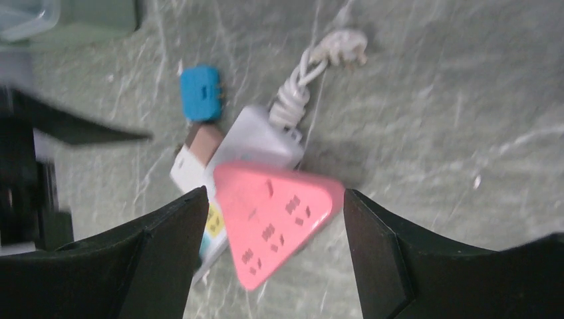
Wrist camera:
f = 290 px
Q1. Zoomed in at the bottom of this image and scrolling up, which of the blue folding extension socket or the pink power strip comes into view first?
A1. the pink power strip

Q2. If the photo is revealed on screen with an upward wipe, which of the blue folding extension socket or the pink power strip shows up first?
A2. the pink power strip

